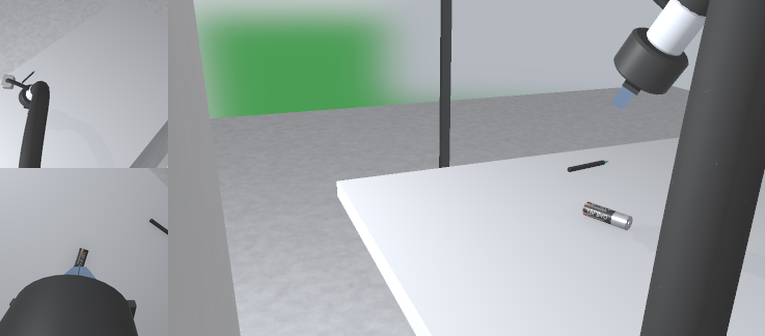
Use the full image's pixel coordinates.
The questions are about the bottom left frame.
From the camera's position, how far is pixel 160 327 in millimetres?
332

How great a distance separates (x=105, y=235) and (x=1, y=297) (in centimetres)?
26.5

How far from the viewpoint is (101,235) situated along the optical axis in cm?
32.1

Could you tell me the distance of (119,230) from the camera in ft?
1.068

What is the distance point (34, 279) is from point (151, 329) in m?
0.311

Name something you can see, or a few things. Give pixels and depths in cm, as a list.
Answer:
- battery (81, 257): 29.6 cm
- pen (164, 230): 32.7 cm

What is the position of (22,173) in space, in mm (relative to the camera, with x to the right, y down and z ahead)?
(-135, -173, 307)

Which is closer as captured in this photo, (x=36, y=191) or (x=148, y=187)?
(x=36, y=191)

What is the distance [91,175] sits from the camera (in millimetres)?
321

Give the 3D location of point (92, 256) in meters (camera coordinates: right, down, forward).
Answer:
(0.021, 0.011, 0.319)

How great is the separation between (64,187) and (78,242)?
0.132 m

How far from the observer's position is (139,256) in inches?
12.96

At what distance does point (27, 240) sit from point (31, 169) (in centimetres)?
15.8

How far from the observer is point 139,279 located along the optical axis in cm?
32.9

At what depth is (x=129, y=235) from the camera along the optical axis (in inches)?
12.90

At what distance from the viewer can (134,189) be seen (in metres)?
0.330
